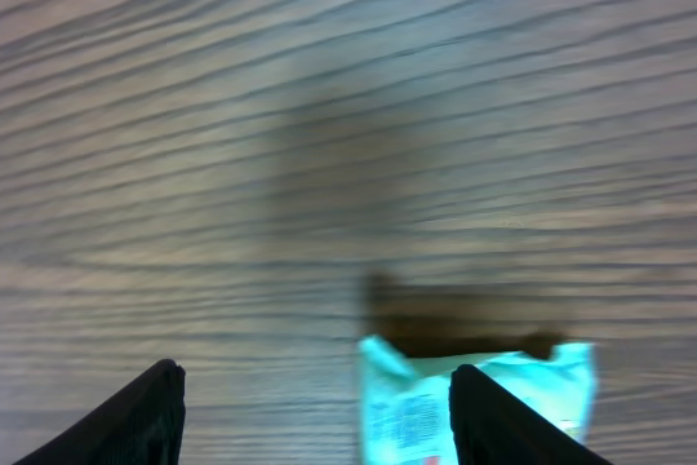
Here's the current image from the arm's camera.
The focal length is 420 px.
The lateral move that lines the hand up with the teal packet at (x=404, y=382) is 2.7 centimetres to the right.
The forward distance from the fingertips along the gripper's axis to the teal packet at (x=404, y=382) is 4.0 centimetres.
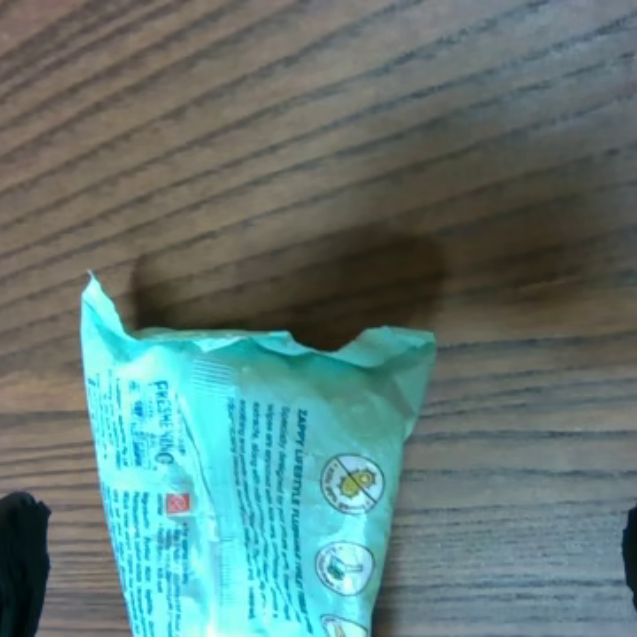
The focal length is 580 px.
The lateral move that lines the hand up with the mint-green packet at (x=252, y=425) is 2.0 centimetres to the left.
The forward distance from the fingertips along the gripper's axis to the mint-green packet at (x=252, y=425) is 2.5 centimetres.
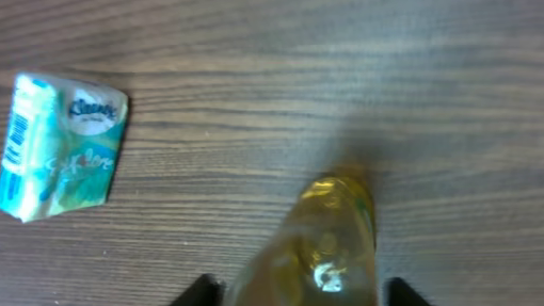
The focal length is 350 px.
The lateral move that lines the hand up with the small teal packet at (x=69, y=113) is 12.4 centimetres to the left.
The forward distance from the fingertips along the gripper's axis to the small teal packet at (x=69, y=113) is 9.8 centimetres.
